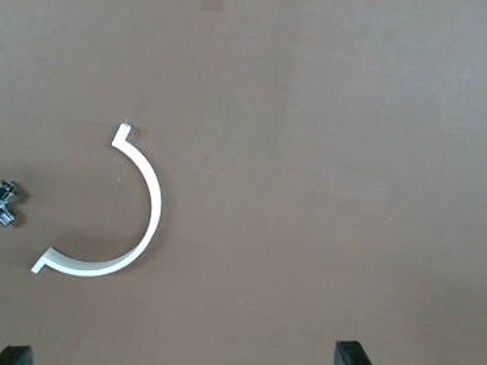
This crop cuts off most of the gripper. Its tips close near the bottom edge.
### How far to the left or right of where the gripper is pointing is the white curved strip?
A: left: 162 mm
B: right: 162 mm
A

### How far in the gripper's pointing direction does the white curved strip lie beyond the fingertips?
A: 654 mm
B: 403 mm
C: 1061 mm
B

